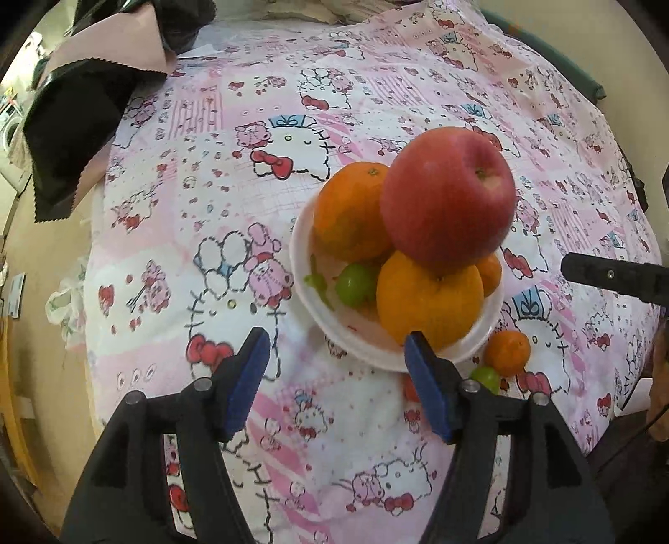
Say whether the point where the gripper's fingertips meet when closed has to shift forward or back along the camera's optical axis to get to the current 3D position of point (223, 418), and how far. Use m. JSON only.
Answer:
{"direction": "back", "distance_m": 0.067}

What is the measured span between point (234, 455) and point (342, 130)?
36.1cm

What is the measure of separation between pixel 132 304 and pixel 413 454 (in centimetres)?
27.4

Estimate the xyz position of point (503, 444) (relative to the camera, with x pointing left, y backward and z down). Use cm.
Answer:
(-15.4, -15.7, 16.3)

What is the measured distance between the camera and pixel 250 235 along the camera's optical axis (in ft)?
0.735

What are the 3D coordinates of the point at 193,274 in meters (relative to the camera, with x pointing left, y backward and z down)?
(0.126, -0.203, 0.006)

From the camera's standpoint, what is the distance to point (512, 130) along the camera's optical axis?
353 millimetres

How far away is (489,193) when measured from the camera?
0.338 feet

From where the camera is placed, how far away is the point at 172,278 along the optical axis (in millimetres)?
199

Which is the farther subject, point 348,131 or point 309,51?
point 309,51

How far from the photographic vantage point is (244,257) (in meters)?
0.215

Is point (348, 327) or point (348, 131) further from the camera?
point (348, 131)

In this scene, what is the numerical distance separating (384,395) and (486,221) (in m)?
0.145

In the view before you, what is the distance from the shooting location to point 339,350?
0.192 m

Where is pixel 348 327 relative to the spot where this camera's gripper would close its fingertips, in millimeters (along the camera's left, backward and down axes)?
(-9, -59, 10)

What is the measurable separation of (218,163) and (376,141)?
191 millimetres

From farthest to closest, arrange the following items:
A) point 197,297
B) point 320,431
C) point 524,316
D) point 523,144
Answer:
point 523,144, point 524,316, point 197,297, point 320,431

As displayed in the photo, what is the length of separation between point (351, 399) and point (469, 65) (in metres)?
0.771

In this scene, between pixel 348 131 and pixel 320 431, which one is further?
pixel 348 131

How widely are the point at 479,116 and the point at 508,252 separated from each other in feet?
0.911

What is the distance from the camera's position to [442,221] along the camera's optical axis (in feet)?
0.370

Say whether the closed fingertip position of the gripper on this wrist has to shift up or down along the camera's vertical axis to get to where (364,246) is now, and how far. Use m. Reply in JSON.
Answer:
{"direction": "up", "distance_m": 0.051}

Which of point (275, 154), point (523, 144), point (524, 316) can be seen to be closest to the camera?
point (524, 316)

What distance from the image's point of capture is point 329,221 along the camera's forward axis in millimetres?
183

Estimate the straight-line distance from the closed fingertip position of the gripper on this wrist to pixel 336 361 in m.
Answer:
0.067

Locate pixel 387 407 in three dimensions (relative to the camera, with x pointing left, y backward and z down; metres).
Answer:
(-0.040, -0.176, 0.108)

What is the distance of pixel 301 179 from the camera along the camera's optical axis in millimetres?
258
